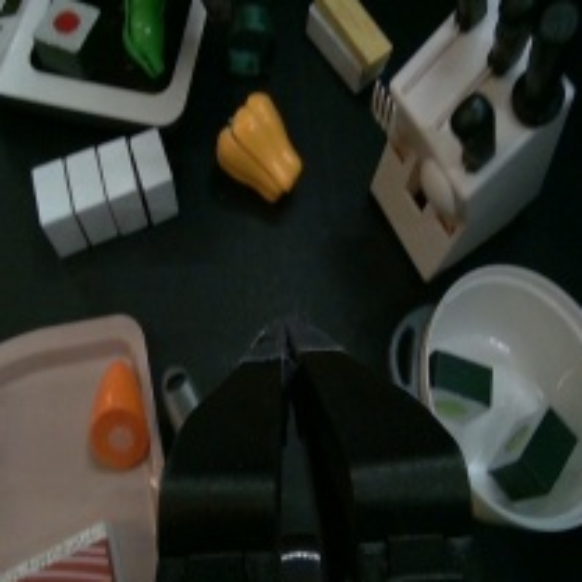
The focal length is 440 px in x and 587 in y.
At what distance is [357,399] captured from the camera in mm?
92

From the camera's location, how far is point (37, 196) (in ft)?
0.93

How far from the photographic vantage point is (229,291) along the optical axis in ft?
1.04

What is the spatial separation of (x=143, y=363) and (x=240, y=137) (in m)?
0.14

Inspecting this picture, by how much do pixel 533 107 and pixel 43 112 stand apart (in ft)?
1.16

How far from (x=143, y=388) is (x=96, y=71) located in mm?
191

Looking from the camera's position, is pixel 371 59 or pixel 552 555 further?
pixel 371 59

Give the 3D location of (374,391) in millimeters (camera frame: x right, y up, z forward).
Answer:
(18, -16, 94)

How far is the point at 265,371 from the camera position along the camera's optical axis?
0.10 metres

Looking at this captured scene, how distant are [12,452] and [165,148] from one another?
0.666ft

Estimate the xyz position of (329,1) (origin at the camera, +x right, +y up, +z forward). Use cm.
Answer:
(3.4, 19.2, 38.7)

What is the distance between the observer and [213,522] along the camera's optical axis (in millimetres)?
70

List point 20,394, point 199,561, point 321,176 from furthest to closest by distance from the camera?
point 321,176, point 20,394, point 199,561

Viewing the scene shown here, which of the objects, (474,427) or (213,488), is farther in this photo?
(474,427)

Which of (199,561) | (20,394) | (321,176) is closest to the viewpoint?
(199,561)

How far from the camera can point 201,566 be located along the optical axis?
0.227 ft

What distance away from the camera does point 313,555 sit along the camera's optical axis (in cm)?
24.6

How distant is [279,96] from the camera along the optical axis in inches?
15.39

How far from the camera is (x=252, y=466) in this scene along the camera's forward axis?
7.4 centimetres

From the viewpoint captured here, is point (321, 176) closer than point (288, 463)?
No

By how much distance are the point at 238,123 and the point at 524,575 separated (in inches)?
11.34

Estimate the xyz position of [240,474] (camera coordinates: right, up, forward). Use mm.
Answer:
(-8, -23, 72)
